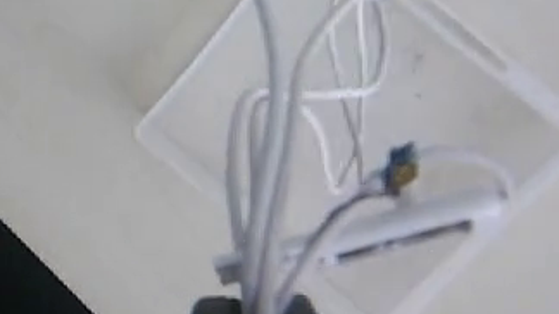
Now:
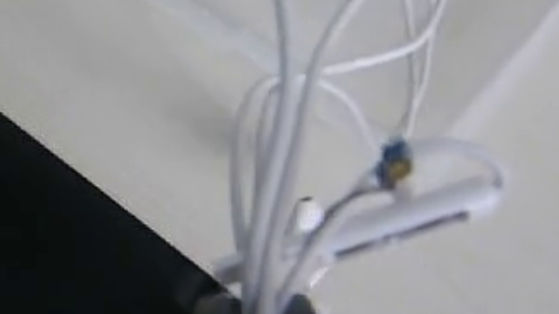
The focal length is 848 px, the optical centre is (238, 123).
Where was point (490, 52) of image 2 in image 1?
[442, 245]
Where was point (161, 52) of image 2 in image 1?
[169, 207]
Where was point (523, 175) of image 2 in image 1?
out of view
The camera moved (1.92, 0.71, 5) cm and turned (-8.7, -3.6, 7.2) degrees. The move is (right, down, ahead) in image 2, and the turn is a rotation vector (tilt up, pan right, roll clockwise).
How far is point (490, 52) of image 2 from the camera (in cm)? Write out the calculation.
In image 1: (442, 245)
Lens distortion: small
Corrected for the turn = (442, 245) rotated by (8.7, 3.6, -7.2) degrees = (503, 87)
Parallax in y = 87 - 52 = 35 px
Pixels from centre = 87 - 123 = -36 px
Depth = (focal length * move down - pixels from centre * move ahead) / parallax = (848 * 0.71 - (-36) * 5) / 35 = (602.08 - (-180)) / 35 = 782.08 / 35 = 22.3 cm
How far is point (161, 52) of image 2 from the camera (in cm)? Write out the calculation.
In image 1: (169, 207)
Lens distortion: small
Corrected for the turn = (169, 207) rotated by (8.7, 3.6, -7.2) degrees = (225, 83)
Parallax in x = 225 - 161 = 64 px
Pixels from centre = 225 - 238 = -13 px
Depth = (focal length * move right - pixels from centre * move ahead) / parallax = (848 * 1.92 - (-13) * 5) / 64 = (1628.16 - (-65)) / 64 = 1693.16 / 64 = 26.5 cm
